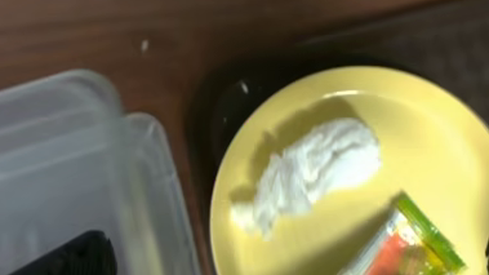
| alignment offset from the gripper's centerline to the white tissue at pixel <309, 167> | 7 millimeters to the right and 71 millimeters down |
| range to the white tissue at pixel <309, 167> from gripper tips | 154 millimeters |
